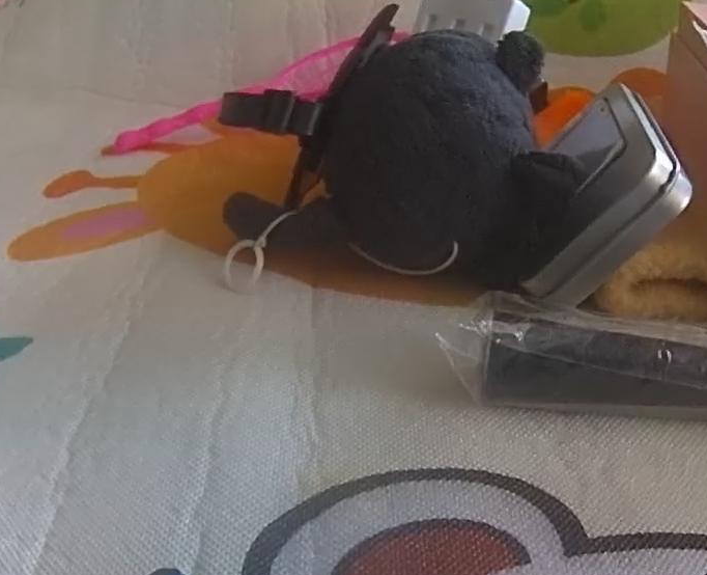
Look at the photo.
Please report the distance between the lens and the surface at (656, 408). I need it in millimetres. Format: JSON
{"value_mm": 193}
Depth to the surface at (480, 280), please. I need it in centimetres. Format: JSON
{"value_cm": 25.0}
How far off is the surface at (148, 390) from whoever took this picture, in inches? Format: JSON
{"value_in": 8.5}
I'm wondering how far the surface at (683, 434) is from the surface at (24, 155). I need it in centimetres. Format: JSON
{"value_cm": 36.4}
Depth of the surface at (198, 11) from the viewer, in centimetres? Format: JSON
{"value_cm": 47.0}
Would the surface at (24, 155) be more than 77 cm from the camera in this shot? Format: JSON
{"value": false}
